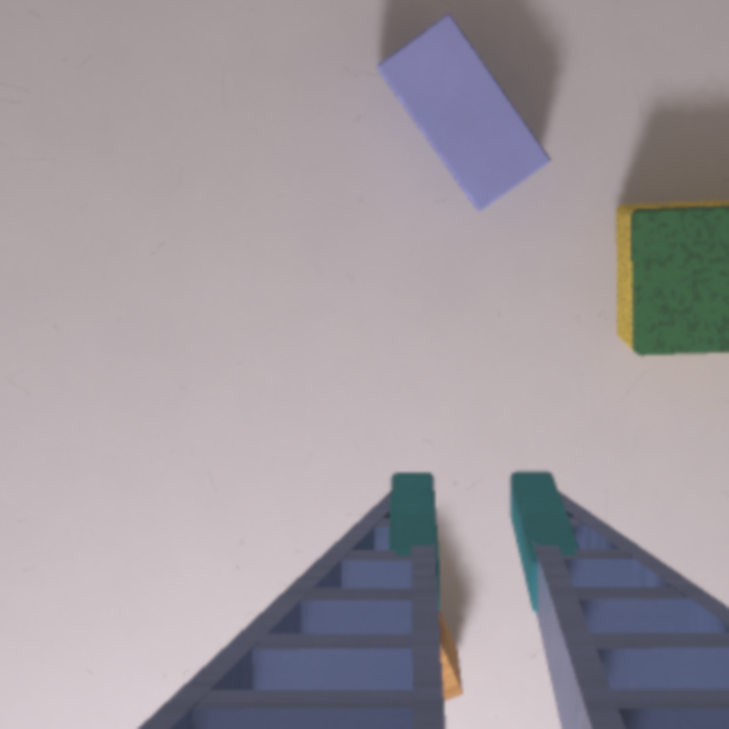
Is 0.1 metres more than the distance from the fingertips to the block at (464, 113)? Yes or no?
No
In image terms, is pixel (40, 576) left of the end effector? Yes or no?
Yes
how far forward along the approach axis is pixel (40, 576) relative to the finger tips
11.9 inches
